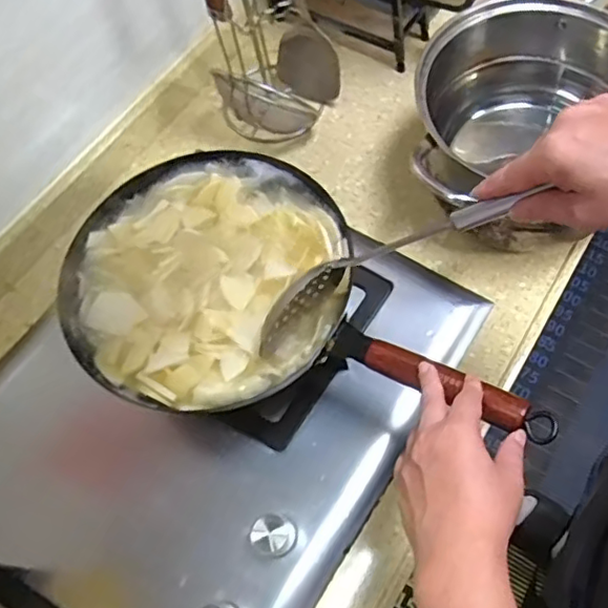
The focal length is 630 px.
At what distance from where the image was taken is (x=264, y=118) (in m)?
0.884

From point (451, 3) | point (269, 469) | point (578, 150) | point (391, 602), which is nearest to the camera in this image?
point (578, 150)

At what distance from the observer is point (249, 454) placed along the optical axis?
697mm

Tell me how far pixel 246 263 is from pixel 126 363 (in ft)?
0.480

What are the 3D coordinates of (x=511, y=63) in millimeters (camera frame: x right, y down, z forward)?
(266, -307, 762)

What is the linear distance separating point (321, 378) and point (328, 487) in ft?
0.401

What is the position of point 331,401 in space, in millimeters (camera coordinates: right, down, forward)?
(35, 108, 703)

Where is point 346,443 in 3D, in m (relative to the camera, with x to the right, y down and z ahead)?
(0.049, 0.150, 0.676)

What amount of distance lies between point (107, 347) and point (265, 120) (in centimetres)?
40.4

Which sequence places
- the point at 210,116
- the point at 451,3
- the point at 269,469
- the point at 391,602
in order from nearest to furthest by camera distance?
the point at 391,602
the point at 269,469
the point at 451,3
the point at 210,116

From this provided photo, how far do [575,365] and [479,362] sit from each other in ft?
3.220

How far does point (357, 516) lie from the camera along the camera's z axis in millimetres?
649

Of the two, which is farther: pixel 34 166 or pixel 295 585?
pixel 34 166

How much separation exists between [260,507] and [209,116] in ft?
1.747

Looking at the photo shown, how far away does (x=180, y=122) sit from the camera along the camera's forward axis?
90.7cm

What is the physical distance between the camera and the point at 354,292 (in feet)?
2.445

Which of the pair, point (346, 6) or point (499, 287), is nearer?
point (499, 287)

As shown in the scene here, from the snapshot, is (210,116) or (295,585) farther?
(210,116)

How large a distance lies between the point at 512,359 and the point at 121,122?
0.576 metres

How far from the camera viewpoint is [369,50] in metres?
0.937

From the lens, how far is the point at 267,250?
2.152 feet

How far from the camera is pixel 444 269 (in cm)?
75.2

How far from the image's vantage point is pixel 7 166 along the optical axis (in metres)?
0.785
